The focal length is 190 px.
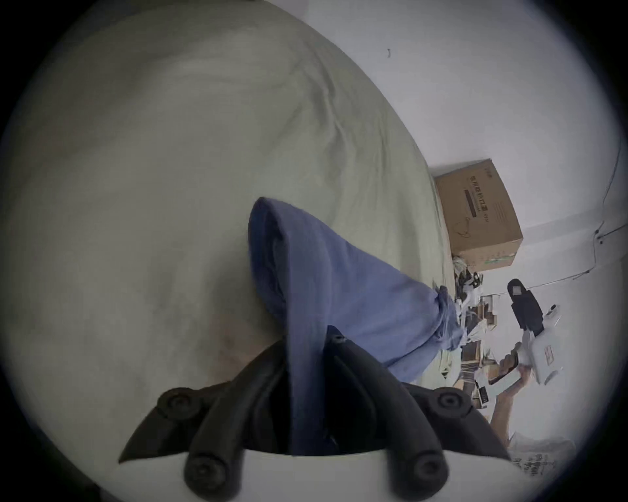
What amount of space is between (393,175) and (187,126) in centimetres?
36.3

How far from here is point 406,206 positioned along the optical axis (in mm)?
360

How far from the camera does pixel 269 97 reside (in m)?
0.144

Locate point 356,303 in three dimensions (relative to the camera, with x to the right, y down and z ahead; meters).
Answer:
(0.041, 0.049, 0.171)

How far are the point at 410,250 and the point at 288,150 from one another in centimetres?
28.4

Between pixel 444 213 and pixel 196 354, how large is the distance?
4.367 feet

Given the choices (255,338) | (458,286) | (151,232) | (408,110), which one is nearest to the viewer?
(151,232)

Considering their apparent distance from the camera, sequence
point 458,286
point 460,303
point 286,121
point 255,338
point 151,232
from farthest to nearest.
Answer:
point 458,286
point 460,303
point 286,121
point 255,338
point 151,232

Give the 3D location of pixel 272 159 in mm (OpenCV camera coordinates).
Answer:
(-34, -75, 136)

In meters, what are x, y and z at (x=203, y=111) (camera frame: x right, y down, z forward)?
(-0.084, -0.107, 0.098)

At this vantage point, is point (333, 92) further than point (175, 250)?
Yes

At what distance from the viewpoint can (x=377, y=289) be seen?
0.639ft

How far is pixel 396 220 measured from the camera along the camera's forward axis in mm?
296

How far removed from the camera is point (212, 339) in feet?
0.283

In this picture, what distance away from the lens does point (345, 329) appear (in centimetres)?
15.8

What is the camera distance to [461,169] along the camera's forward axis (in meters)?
0.962

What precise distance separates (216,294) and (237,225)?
4.4 centimetres

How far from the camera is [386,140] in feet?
1.262

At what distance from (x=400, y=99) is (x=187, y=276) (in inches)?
43.16

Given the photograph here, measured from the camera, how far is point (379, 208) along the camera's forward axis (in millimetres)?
253

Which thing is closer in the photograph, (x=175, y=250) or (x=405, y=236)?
(x=175, y=250)

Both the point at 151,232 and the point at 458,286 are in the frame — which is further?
the point at 458,286

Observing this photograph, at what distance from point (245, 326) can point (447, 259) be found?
2.967 feet
